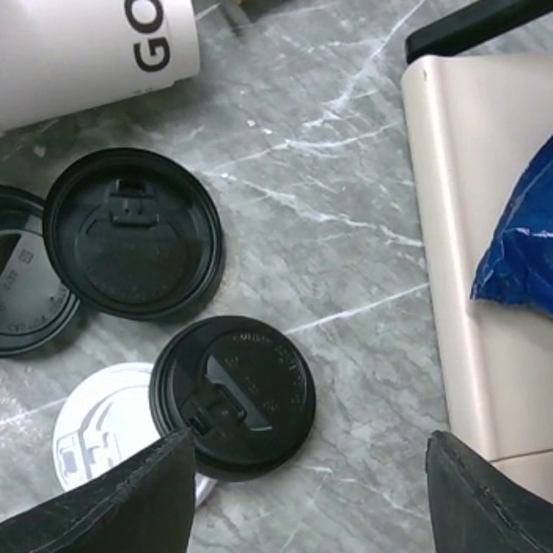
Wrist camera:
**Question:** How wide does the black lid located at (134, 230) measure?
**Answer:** about 9.1 centimetres

